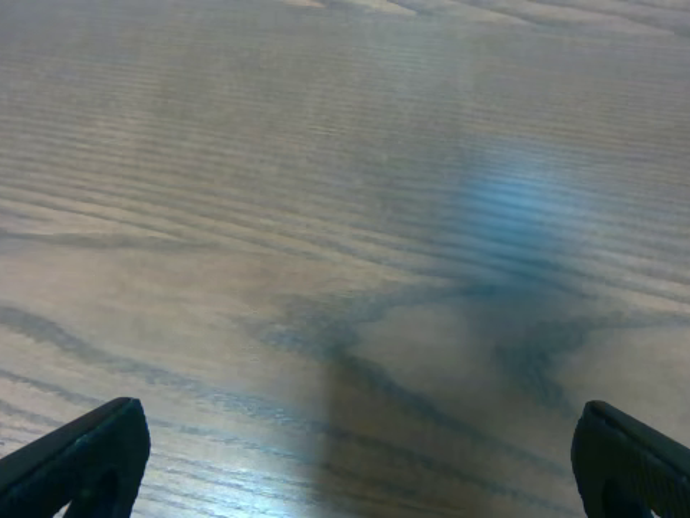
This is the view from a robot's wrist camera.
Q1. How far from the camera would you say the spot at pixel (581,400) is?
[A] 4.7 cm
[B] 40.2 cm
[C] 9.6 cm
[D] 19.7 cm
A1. D

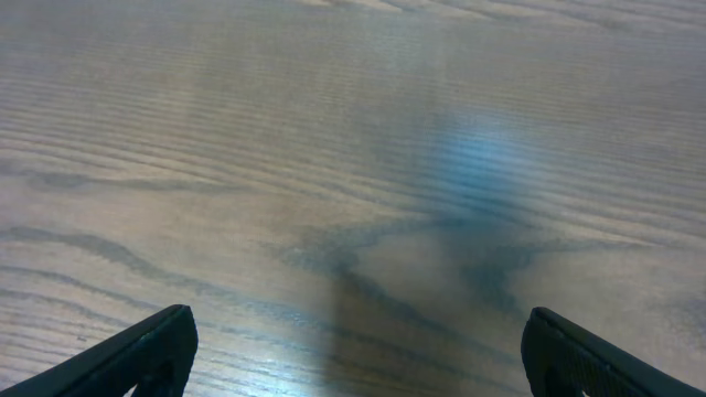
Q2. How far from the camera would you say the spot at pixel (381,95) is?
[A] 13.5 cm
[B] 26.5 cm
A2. B

